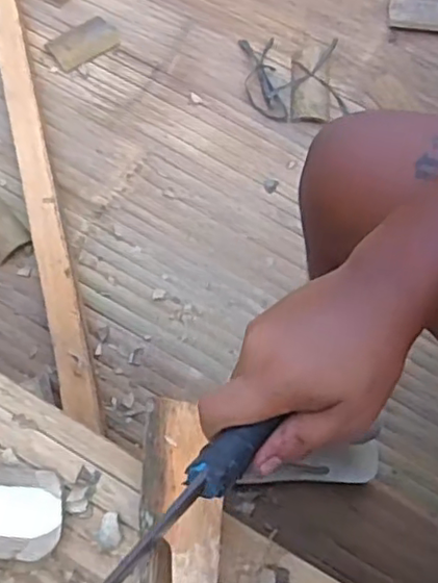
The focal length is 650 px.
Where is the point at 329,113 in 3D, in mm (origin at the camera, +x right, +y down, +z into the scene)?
(190, -306, 1101)

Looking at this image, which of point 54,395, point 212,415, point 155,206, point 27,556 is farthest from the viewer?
point 155,206

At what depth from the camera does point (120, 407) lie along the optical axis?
0.95 meters

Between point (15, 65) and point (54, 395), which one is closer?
point (54, 395)

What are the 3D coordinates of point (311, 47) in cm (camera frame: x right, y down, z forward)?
(16.6, -43.7, 113.9)

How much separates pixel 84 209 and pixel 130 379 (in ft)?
0.94

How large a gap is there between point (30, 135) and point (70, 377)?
397mm

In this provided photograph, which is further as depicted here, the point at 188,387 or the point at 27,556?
the point at 188,387

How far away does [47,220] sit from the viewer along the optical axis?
1001 mm

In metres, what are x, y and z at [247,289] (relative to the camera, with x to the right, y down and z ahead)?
(0.044, -0.003, 1.009)

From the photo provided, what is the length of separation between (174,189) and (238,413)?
767 millimetres

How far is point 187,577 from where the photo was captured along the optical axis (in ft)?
1.36

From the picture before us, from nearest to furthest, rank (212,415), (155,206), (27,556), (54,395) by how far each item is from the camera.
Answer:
(212,415), (27,556), (54,395), (155,206)

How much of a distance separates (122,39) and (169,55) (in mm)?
89

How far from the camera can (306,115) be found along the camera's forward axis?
1091 millimetres

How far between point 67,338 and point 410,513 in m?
0.54

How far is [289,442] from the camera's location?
1.133 feet

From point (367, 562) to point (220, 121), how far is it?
0.72 metres

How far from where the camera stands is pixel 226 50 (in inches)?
45.30

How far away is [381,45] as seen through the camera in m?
1.15

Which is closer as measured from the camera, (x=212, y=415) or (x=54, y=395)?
(x=212, y=415)

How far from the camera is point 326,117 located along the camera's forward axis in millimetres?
1093

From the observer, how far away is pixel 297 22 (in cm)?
116.9
